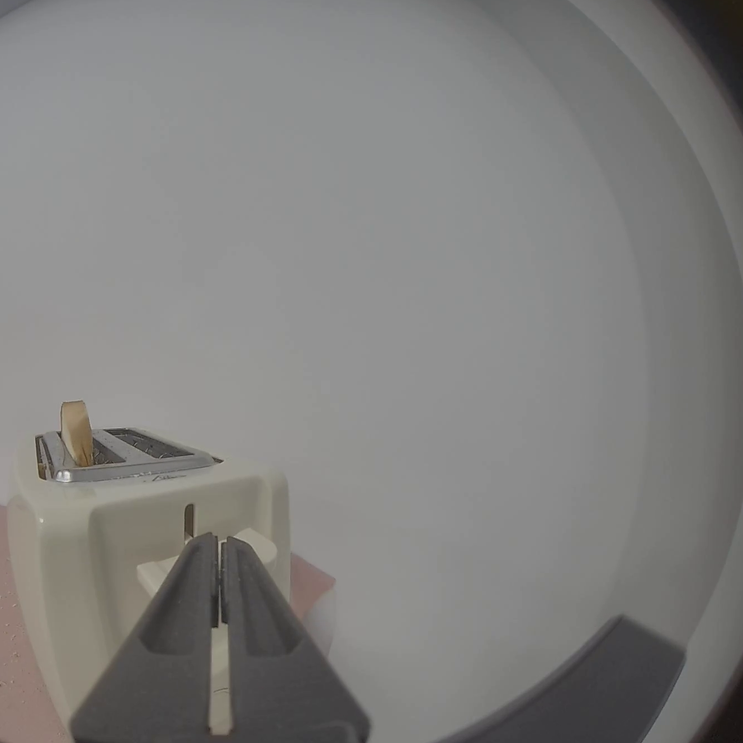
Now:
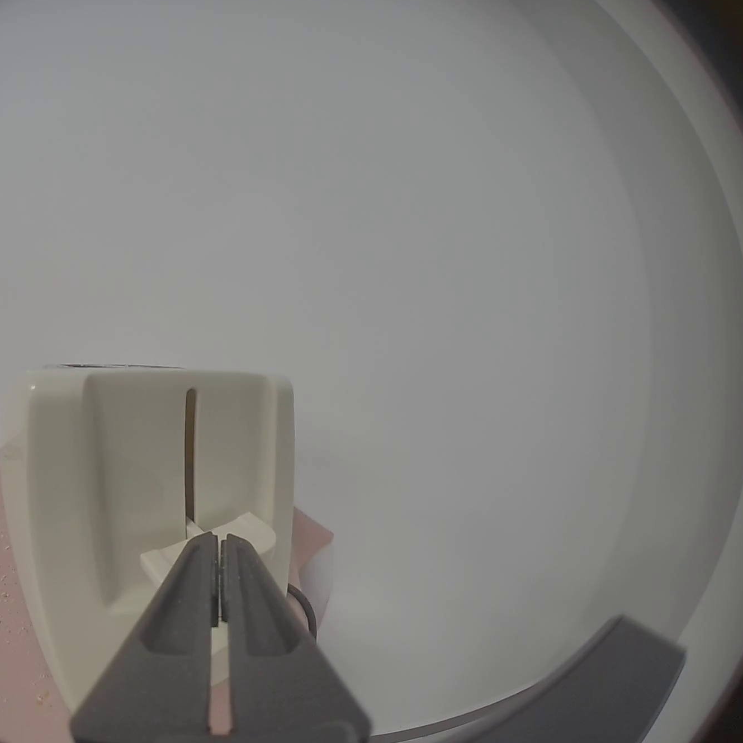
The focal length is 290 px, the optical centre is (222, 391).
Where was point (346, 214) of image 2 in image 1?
[338, 261]
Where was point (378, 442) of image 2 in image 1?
[376, 486]
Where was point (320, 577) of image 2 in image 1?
[323, 621]
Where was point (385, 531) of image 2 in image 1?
[386, 570]
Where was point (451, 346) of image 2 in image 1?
[445, 388]
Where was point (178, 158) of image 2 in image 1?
[170, 207]
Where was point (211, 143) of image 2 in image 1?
[203, 191]
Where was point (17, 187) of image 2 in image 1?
[13, 234]
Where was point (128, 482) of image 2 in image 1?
[137, 589]
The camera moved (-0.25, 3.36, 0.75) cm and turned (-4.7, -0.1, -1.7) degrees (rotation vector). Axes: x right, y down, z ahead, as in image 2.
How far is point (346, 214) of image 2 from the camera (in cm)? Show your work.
Same point in image 1: (338, 261)
Lens distortion: too large to triangulate
Depth ≈ 30.7 cm
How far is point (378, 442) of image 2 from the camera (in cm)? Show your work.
Same point in image 1: (376, 486)
Lens distortion: too large to triangulate
Depth ≈ 31.8 cm
